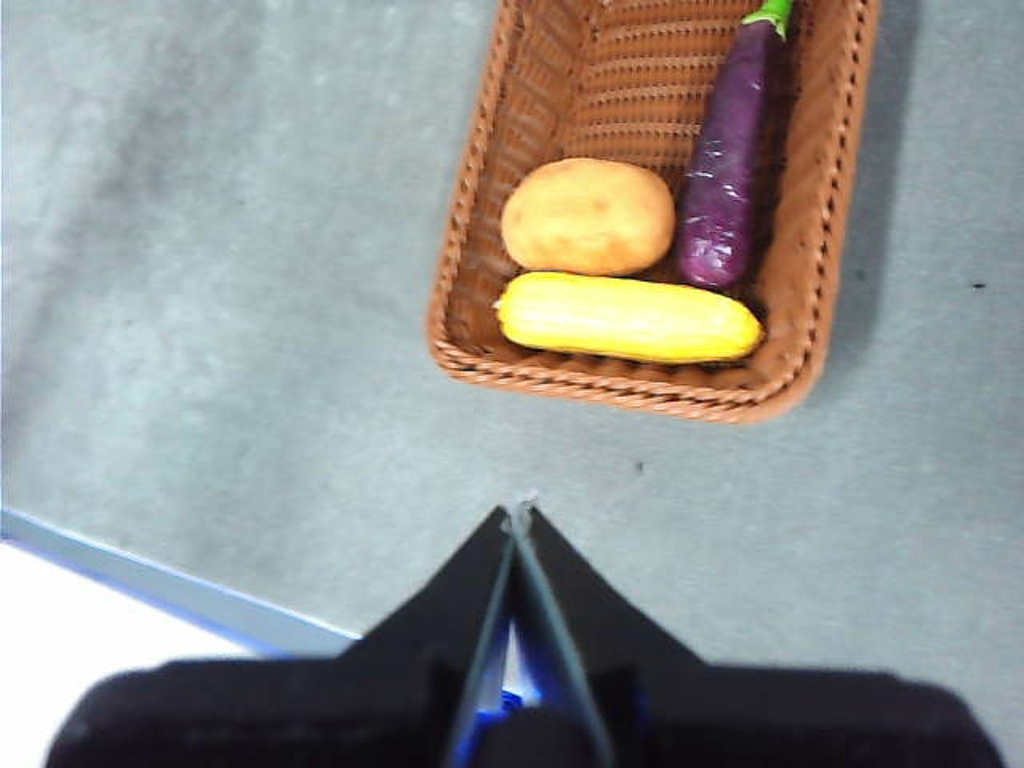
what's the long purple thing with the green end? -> An eggplant.
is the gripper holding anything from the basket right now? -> No, nothing from it.
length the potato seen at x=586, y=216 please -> About 3.5 in
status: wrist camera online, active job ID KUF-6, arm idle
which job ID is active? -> The active job ID is KUF-6.
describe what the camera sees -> A gripper points toward a brown woven basket on a grey surface, with a purple eggplant, a potato-like item and a long yellow vegetable inside.
